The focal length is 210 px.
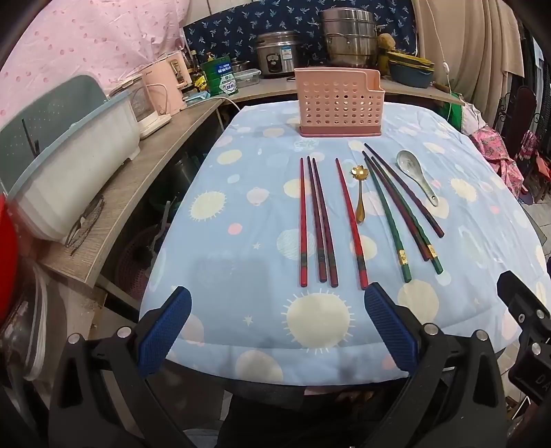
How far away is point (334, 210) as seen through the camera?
280mm

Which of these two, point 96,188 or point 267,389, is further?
point 96,188

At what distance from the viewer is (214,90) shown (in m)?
0.73

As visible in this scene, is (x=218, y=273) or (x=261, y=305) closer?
(x=261, y=305)

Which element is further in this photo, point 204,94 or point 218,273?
point 204,94

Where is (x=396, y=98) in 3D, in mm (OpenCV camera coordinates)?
(496, -516, 654)

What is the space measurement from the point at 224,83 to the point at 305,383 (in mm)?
950

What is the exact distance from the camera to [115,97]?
310 millimetres

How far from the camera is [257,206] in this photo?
0.31m

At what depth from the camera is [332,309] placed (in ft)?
0.64

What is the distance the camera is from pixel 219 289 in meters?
0.23

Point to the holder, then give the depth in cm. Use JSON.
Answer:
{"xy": [339, 103], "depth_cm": 35.8}

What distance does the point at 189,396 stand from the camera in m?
0.35

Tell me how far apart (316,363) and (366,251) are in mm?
137

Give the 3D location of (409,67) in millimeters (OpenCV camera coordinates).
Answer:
(569, -667, 582)

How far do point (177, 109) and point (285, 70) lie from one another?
0.56 meters

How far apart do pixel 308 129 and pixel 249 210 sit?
0.772 feet

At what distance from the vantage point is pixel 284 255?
0.809 feet
